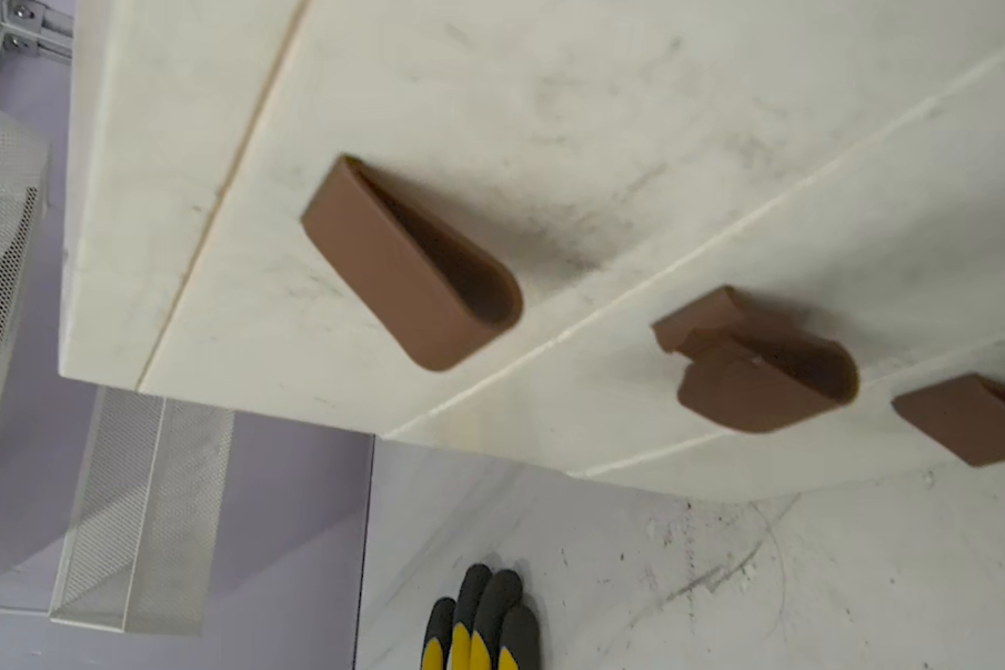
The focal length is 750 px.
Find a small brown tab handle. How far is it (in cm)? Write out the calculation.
Pixel: (435, 289)
Opposite edges: (311, 202), (492, 338)
Size in the image = sqrt((492 - 311)^2 + (338 - 202)^2) = 226 px
True size ≈ 3.5 cm
Depth = focal length * true size / size in the image = 750 * 3.5 / 226 = 11.6 cm
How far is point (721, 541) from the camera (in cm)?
30.6
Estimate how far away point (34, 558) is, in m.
0.599
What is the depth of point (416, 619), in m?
0.537
